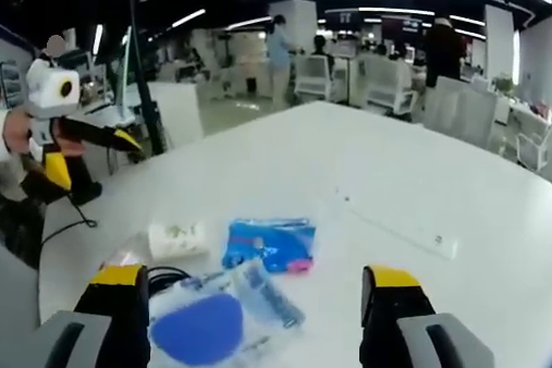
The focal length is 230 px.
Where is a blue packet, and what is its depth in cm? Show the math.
Location: (271, 242)
Edges: (225, 246), (313, 246)
Apparent size = 313 - 225 = 88 px
Actual size ≈ 12.7 cm
Distance from the camera = focal length * actual size / apparent size = 230 * 12.7 / 88 = 33.2 cm
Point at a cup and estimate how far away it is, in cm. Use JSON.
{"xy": [175, 237], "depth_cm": 29.9}
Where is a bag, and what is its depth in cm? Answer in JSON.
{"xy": [205, 323], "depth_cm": 20.6}
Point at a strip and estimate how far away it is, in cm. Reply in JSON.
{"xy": [401, 227], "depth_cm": 32.5}
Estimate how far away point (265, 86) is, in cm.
444.1
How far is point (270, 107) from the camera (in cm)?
382.2
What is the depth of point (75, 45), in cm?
307.9
